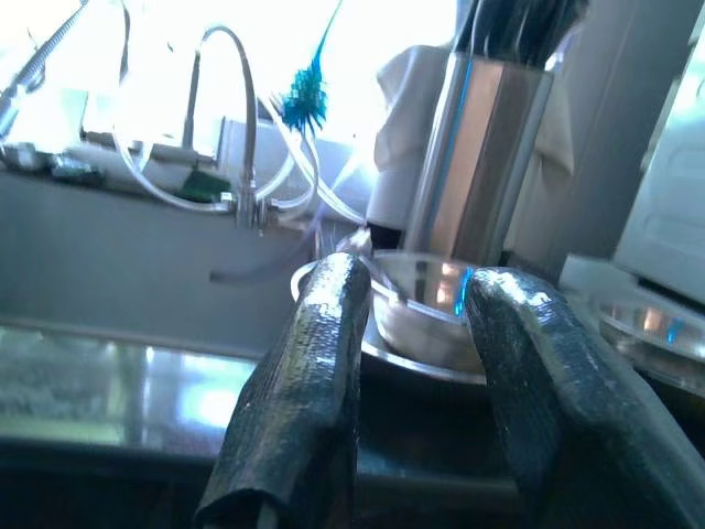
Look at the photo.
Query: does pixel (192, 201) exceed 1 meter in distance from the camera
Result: No.
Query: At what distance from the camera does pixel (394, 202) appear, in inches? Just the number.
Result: 22.9
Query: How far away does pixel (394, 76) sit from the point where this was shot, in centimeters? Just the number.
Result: 56.4
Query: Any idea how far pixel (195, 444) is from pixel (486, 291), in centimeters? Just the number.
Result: 15.9
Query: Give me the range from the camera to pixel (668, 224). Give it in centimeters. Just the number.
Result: 54.6
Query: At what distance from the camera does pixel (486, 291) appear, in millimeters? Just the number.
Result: 88
